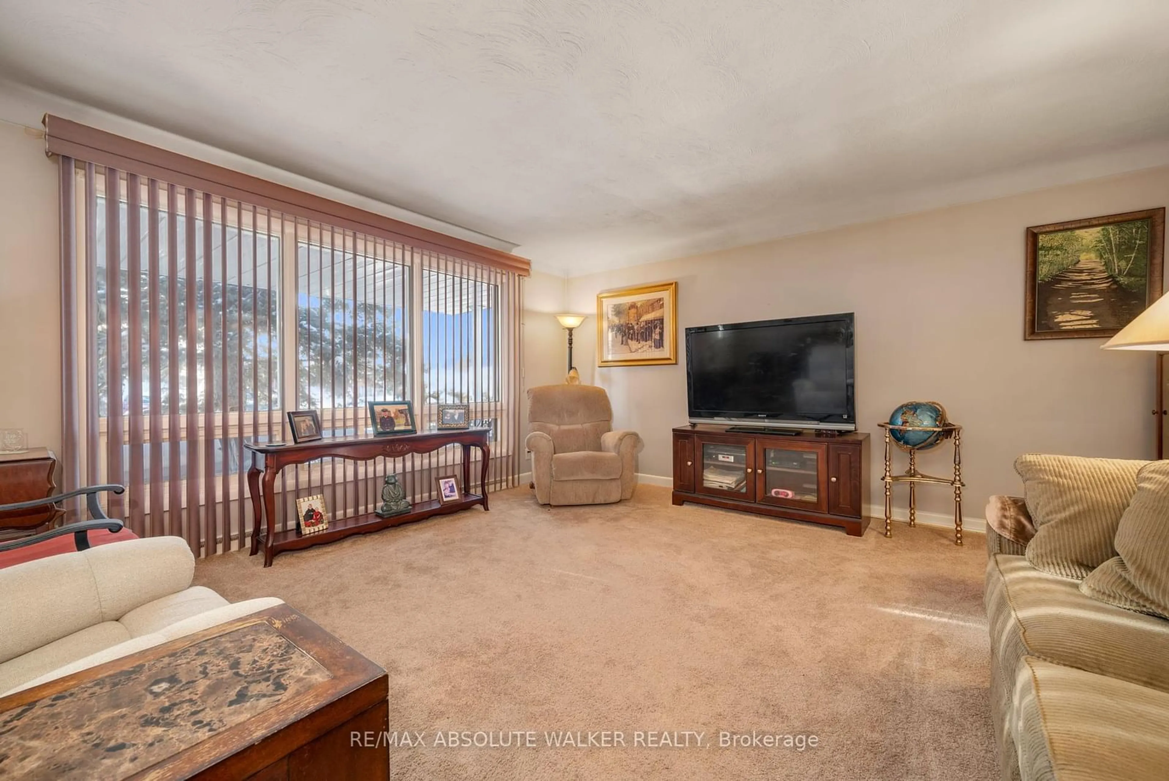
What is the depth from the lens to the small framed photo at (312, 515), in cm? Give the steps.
Edges: (309, 496), (316, 533)
Physical span across the line of sight ≈ 24.0 cm
Span in pixels = √((316 − 309)² + (533 − 496)²) = 38 px
Focal length ≈ 480 px
Distance = focal length × physical span / span in pixels = 480 × 24.0 / 38 = 303.2 cm
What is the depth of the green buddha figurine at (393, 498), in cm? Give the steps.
Edges: (392, 473), (392, 517)
Physical span across the line of sight ≈ 31.3 cm
Span in pixels = 517 − 473 = 44 px
Distance = focal length × physical span / span in pixels = 480 × 31.3 / 44 = 341.5 cm
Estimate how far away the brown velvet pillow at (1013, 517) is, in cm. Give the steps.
Edges: (1015, 496), (1015, 543)
Physical span across the line of sight ≈ 16.2 cm
Span in pixels = 543 − 496 = 47 px
Distance = focal length × physical span / span in pixels = 480 × 16.2 / 47 = 165.4 cm
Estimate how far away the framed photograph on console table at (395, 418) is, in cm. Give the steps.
Edges: (370, 417), (414, 417)
Physical span across the line of sight ≈ 32.4 cm
Span in pixels = 414 − 370 = 44 px
Distance = focal length × physical span / span in pixels = 480 × 32.4 / 44 = 353.5 cm
